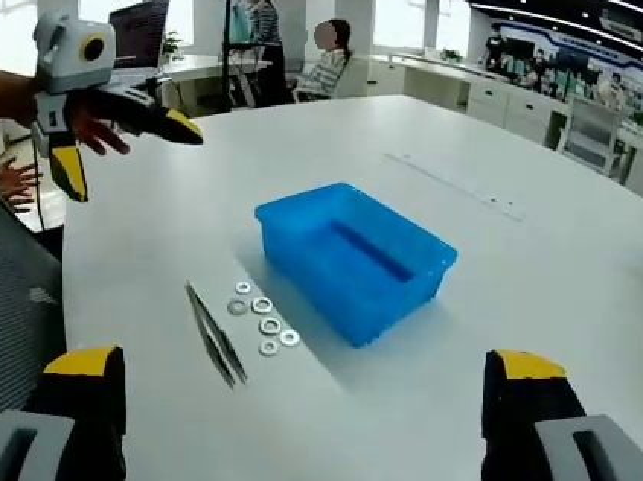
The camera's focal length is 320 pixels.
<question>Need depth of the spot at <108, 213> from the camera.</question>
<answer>38.0 centimeters</answer>
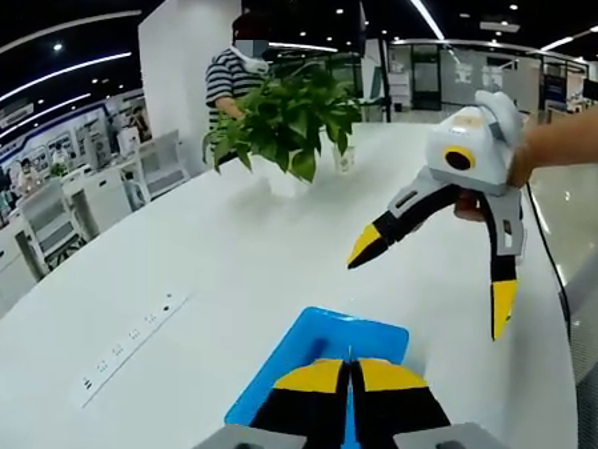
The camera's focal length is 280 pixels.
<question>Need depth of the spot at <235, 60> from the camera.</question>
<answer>127.5 centimeters</answer>
